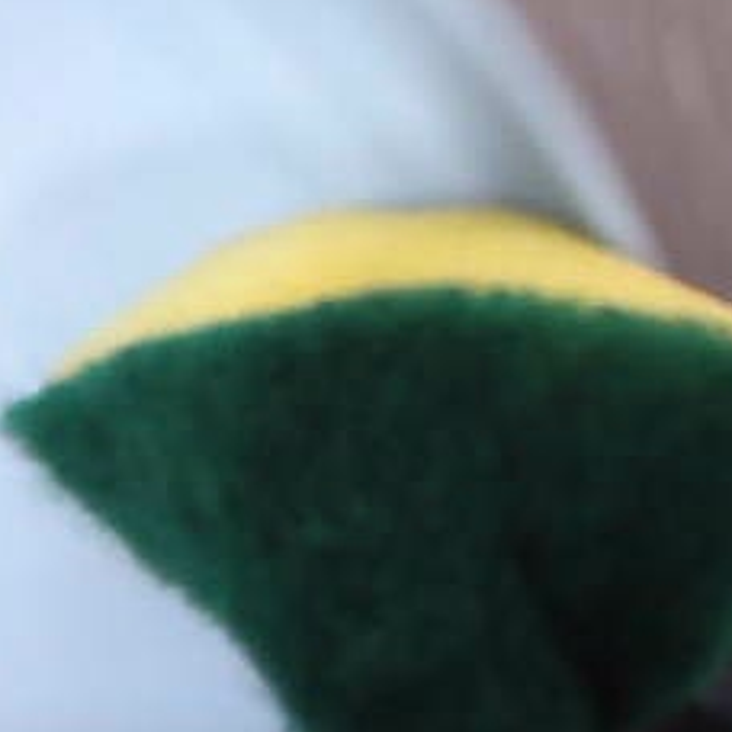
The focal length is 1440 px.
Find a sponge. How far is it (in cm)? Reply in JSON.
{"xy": [470, 470], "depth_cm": 9.1}
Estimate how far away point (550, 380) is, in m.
0.09
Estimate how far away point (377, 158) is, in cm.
21.8
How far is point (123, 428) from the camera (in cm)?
9.2
